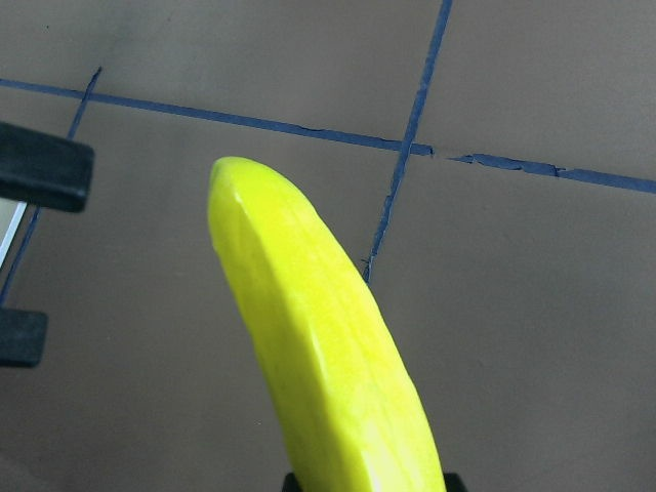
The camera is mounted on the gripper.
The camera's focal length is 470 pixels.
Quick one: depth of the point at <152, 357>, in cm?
46

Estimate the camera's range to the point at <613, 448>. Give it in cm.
33

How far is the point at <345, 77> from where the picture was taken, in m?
0.47

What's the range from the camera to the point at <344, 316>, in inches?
5

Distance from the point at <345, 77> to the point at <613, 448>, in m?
0.38

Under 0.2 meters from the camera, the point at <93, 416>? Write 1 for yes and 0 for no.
0

